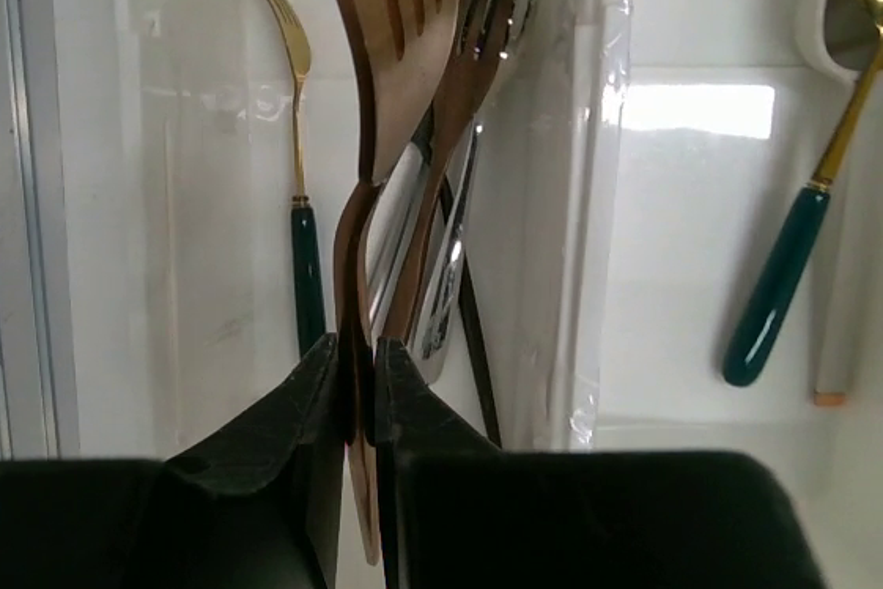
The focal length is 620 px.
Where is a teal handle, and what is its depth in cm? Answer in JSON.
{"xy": [754, 336], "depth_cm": 24.6}
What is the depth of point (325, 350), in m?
0.130
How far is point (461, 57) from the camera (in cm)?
22.8
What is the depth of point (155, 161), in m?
0.196
